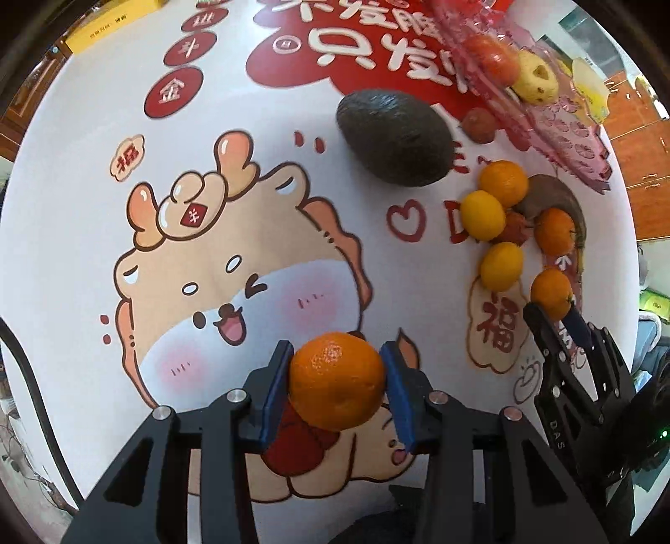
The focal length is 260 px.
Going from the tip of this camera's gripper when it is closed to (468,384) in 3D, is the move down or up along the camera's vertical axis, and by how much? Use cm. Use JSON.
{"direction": "down", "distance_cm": 4.3}

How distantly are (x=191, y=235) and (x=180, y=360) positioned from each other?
0.259 ft

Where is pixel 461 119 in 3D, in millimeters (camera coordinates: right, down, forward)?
(114, -147, 174)

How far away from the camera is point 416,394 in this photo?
0.078 meters

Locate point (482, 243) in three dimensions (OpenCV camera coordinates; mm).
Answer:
(114, -31, 171)

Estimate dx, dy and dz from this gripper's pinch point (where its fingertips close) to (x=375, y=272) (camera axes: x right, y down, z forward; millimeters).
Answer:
(26, -42, 27)

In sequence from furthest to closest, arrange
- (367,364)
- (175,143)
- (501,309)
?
(501,309)
(175,143)
(367,364)

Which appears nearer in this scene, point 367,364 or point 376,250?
point 367,364

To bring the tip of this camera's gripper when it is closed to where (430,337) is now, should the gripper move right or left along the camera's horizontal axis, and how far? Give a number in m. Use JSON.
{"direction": "right", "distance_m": 0.065}

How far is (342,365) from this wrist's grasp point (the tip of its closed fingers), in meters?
0.036

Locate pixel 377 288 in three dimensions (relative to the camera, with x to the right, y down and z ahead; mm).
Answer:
(27, 3, 157)

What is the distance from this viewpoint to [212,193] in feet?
0.467

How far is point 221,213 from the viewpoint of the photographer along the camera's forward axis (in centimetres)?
14.3

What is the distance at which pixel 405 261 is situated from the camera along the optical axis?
161 millimetres

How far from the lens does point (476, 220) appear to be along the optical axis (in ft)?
0.482

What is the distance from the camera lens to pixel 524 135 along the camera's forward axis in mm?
135

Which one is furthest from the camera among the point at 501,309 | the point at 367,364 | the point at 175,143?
the point at 501,309

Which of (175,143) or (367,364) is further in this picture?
(175,143)

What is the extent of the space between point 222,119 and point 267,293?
0.129 m

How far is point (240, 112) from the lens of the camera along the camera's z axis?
0.145 meters

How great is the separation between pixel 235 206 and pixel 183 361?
103 mm

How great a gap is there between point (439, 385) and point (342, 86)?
0.774 feet

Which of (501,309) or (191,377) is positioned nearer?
(191,377)

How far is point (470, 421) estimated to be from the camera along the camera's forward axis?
61 mm

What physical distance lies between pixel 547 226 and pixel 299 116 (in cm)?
21.8

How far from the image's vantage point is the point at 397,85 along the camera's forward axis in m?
0.165

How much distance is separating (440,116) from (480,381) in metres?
0.189
